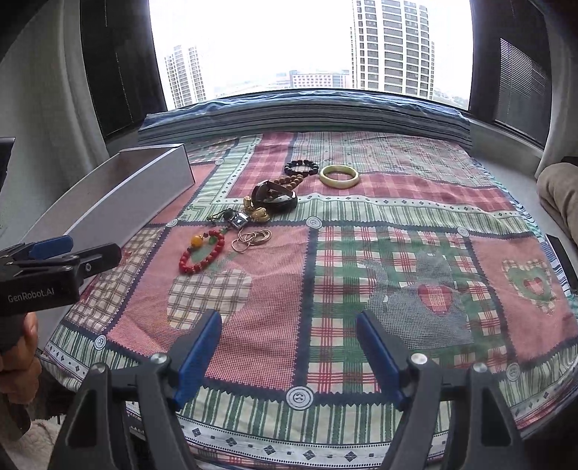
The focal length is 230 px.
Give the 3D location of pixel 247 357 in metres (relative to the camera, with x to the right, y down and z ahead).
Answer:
(-0.040, 0.118, 0.197)

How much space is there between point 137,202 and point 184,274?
0.631ft

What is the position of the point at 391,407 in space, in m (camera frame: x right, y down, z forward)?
(0.088, 0.145, 0.139)

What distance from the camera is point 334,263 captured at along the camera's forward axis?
0.891 ft

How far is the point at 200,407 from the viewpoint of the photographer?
0.498ft

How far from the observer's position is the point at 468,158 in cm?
48.1

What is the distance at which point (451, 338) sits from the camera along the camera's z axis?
176 millimetres

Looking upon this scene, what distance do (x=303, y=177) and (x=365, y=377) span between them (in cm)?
36.4

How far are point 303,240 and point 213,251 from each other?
0.123m

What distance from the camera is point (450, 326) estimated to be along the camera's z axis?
0.613ft

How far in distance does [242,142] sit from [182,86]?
47.6 cm

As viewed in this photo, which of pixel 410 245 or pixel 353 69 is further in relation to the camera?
pixel 353 69

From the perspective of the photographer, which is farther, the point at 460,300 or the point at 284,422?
the point at 460,300

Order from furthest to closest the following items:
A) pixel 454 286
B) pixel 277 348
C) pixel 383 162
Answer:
pixel 383 162 → pixel 454 286 → pixel 277 348

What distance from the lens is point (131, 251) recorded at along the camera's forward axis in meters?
0.328

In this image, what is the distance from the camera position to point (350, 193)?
383 millimetres

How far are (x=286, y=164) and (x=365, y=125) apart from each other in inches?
12.10

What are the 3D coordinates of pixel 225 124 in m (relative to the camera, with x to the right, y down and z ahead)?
(-0.205, -0.359, 0.663)

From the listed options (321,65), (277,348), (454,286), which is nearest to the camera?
(277,348)

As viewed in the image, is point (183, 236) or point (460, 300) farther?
point (183, 236)

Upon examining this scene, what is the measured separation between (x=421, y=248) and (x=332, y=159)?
0.974 ft

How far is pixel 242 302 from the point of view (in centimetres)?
24.2

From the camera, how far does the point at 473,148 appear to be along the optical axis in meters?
0.545
